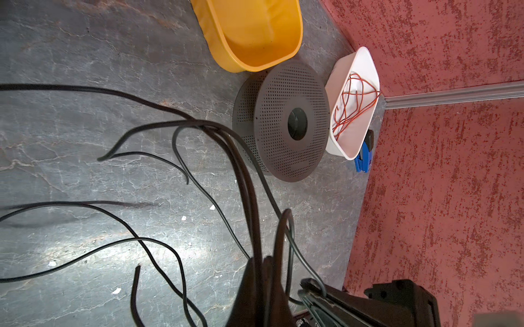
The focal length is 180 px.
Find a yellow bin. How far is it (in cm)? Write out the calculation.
Position in the image: (252, 31)
Edge pixels: (204, 36), (302, 36)
Size in pixels = 302 − 204 = 98 px
Actual size ≈ 16.2 cm
Distance = focal length × actual size / size in pixels = 180 × 16.2 / 98 = 29.8 cm
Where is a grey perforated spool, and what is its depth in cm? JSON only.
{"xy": [279, 93], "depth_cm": 29.5}
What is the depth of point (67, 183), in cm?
20.7
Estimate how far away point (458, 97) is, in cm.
60.1
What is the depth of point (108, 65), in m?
0.217
